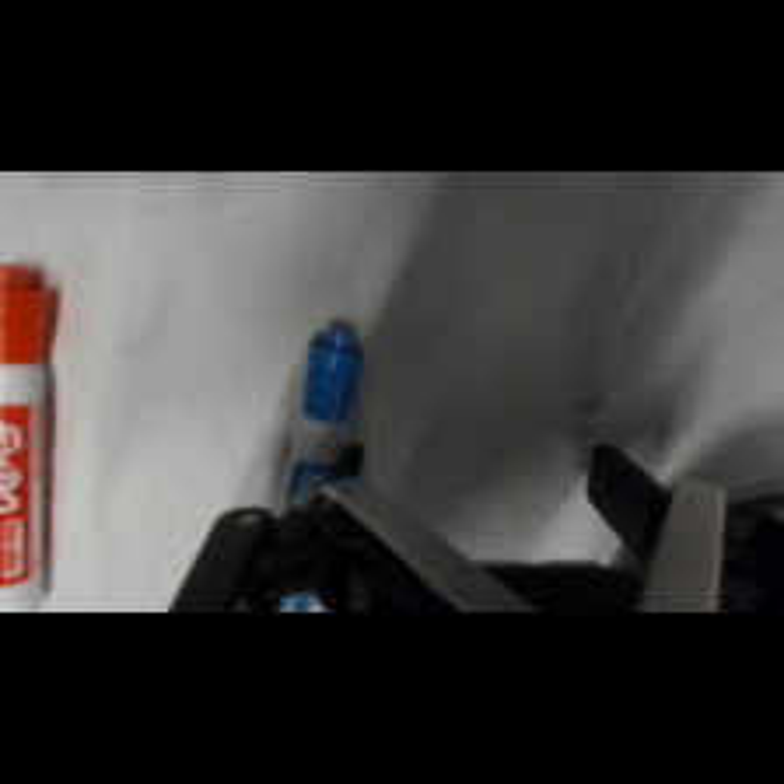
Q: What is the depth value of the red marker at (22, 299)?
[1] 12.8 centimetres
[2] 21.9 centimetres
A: [1] 12.8 centimetres
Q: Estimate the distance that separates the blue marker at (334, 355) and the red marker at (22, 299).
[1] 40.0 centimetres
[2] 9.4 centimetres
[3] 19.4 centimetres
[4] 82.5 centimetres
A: [2] 9.4 centimetres
